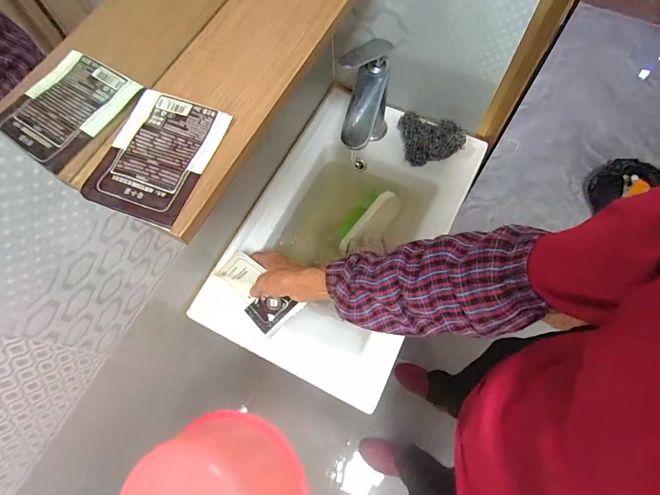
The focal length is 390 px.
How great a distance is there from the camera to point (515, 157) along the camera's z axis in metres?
1.470

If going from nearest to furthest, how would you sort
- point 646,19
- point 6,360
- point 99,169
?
1. point 99,169
2. point 6,360
3. point 646,19

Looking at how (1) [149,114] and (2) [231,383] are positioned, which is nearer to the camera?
(1) [149,114]

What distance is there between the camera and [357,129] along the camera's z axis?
1.755ft

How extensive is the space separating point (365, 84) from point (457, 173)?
234 millimetres

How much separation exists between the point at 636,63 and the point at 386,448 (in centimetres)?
192.2

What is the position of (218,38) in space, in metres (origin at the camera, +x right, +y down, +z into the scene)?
(-0.099, -0.186, 0.351)

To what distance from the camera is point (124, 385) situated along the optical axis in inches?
44.48

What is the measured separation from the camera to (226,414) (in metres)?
0.489

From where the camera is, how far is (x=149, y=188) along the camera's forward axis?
0.967 ft

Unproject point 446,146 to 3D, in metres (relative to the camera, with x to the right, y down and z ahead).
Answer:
(0.188, -0.164, 0.640)

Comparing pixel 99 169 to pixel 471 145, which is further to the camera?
pixel 471 145

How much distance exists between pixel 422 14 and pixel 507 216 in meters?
1.173

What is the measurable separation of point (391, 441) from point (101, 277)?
102.8 cm

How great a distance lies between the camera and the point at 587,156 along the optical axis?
145.8 centimetres

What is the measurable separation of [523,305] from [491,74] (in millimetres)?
393

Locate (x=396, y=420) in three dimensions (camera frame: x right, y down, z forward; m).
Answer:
(0.200, 0.519, 1.187)

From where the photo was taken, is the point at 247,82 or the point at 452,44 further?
the point at 452,44

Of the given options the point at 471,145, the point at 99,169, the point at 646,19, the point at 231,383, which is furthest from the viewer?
the point at 646,19

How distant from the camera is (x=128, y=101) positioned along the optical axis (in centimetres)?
32.5

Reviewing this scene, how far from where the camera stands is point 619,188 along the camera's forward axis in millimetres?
1333

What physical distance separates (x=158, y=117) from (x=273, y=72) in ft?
0.338

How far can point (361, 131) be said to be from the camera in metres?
0.536
